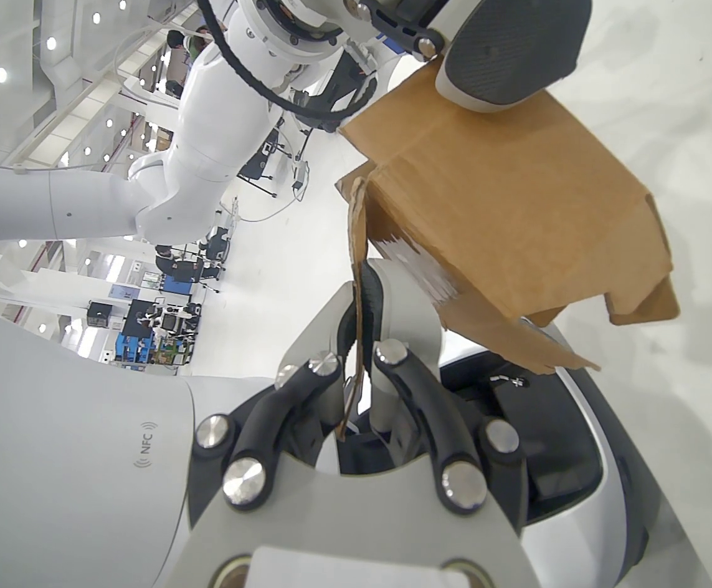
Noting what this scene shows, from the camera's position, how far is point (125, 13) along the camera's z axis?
4263 mm

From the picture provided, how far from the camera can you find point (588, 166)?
109mm

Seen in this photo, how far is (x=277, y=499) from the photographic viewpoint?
58 millimetres

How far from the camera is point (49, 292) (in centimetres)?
337.5

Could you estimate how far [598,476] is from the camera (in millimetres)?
457

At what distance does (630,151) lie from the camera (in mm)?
215

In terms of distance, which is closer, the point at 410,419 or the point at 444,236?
the point at 410,419

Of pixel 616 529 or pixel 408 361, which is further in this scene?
pixel 616 529

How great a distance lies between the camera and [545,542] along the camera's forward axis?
0.445m

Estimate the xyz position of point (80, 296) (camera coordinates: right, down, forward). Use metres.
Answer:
(-3.513, 0.043, 3.570)

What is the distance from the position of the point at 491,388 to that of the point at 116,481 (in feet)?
2.074

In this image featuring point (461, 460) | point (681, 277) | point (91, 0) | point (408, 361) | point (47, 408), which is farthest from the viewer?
point (91, 0)

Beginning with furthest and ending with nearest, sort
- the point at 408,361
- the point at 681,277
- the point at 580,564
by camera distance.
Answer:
1. the point at 580,564
2. the point at 681,277
3. the point at 408,361

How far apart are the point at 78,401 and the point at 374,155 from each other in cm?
32.7

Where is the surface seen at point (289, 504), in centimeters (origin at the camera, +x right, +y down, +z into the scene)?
(-1.2, 4.0, 5.7)

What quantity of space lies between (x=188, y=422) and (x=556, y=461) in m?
0.589

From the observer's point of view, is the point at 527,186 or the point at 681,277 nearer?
the point at 527,186

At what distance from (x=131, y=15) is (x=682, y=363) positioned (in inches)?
294.64

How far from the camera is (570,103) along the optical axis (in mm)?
257

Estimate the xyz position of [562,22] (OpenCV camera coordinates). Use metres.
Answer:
(0.069, -0.090, 0.090)

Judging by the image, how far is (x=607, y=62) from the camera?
0.235m

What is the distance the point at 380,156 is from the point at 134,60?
22.769ft

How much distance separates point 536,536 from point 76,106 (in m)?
6.647
